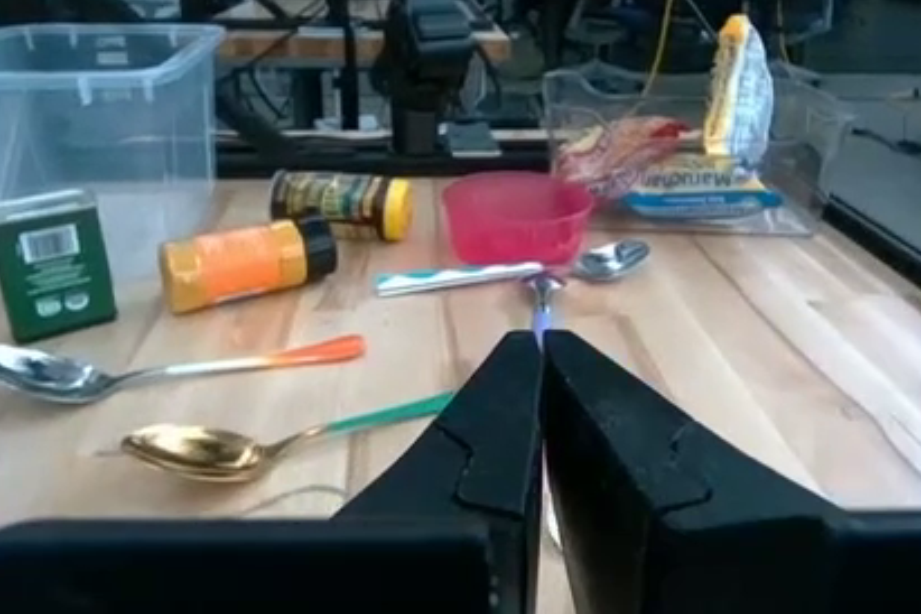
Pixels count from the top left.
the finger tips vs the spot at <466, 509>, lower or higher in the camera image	higher
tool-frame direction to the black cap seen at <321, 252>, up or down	down
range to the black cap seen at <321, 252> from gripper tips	42 centimetres
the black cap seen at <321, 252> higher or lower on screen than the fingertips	higher
